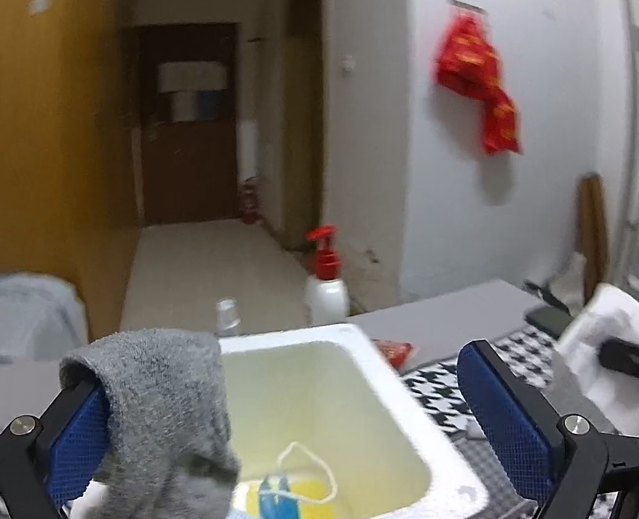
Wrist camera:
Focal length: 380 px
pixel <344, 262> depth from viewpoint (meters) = 2.08
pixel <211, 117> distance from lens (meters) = 3.47
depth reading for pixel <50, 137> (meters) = 0.99
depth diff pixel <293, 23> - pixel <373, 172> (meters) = 0.74
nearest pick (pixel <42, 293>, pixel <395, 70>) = pixel <42, 293>
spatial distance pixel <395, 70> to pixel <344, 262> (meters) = 1.06
